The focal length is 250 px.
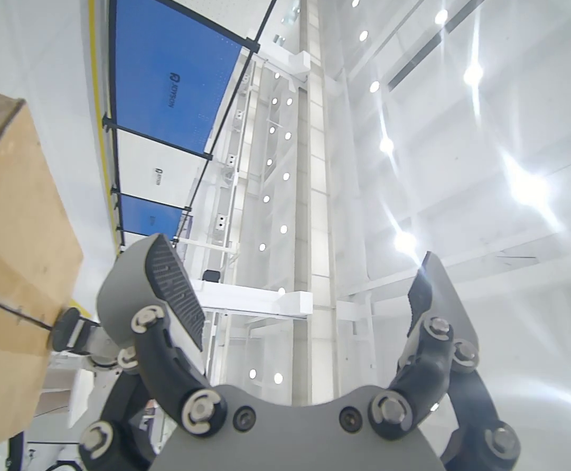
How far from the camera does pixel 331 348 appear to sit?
212.88 inches

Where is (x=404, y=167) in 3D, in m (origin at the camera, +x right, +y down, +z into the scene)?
(2.426, -1.402, 5.048)

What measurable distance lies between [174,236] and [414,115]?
5.275m

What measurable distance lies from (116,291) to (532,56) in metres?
5.819

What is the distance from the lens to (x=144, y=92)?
7.629 ft

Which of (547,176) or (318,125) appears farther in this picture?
(318,125)

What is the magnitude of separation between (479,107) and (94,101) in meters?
5.413

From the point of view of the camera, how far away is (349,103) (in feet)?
21.380

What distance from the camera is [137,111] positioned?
8.175ft

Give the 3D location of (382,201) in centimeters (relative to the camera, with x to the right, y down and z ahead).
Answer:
(208.5, -73.2, 532.7)

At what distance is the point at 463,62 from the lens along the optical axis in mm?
4330

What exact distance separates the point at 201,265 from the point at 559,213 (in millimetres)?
6792

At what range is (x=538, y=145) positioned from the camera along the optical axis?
3281 millimetres

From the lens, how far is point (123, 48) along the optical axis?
1987mm

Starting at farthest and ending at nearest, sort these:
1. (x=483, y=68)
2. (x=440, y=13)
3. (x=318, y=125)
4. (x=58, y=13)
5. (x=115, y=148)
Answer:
(x=318, y=125) > (x=440, y=13) > (x=483, y=68) > (x=115, y=148) > (x=58, y=13)

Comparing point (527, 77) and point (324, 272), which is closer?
point (527, 77)

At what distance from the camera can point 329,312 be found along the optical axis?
5.680 m
